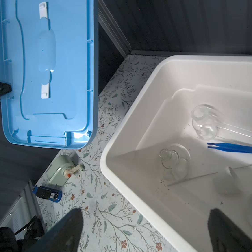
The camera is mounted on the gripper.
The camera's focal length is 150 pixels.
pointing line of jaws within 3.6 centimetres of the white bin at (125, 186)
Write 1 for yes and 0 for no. 0
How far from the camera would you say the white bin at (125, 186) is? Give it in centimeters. approx. 20.9 centimetres
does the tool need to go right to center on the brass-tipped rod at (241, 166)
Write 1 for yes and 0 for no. 1
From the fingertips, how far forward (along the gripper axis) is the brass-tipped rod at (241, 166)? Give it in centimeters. approx. 17.3 centimetres
